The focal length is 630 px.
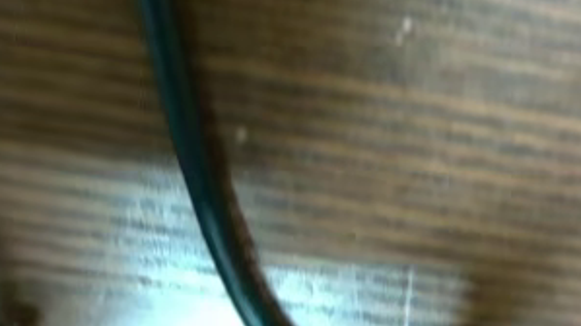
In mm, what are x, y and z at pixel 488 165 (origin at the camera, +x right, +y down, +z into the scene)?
(27, 0, 87)

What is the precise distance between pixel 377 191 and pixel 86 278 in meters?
0.045

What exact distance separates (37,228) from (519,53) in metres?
0.070

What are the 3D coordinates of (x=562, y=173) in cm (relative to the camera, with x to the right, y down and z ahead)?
(3.7, 0.1, 8.8)

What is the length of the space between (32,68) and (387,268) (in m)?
0.057

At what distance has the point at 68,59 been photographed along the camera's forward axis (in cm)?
7.9

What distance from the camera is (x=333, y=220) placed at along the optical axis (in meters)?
0.090

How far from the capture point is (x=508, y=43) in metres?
0.080

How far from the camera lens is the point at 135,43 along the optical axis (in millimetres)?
78

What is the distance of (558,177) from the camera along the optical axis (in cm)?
8.8

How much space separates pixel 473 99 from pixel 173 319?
5.5 cm

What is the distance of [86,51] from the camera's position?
0.256ft

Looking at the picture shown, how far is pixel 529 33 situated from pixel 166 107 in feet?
0.152

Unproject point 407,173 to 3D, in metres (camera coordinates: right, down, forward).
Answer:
(0.016, 0.001, 0.087)

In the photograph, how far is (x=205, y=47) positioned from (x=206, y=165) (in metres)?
0.016

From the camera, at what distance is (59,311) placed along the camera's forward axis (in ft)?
0.316

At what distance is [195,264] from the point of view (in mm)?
93

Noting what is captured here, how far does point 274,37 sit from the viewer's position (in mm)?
78
